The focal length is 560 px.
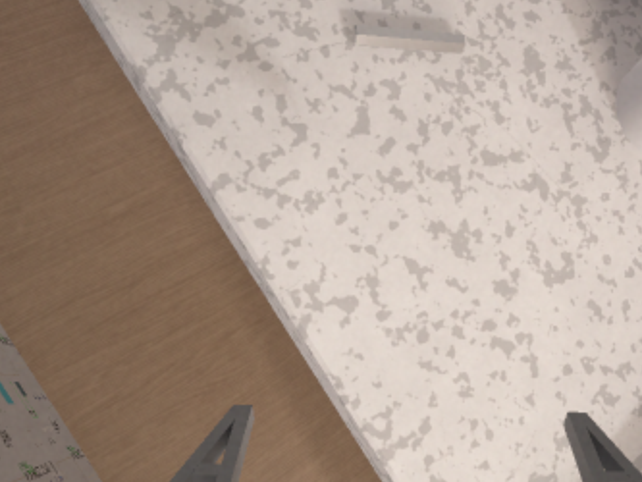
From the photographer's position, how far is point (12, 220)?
0.898 meters

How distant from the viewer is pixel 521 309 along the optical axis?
23.8 cm

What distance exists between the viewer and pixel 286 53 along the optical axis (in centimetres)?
25.0

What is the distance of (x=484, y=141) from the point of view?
0.841 feet

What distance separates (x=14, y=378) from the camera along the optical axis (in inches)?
29.82

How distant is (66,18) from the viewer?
995 millimetres

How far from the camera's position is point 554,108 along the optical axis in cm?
26.8

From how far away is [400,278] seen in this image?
232mm
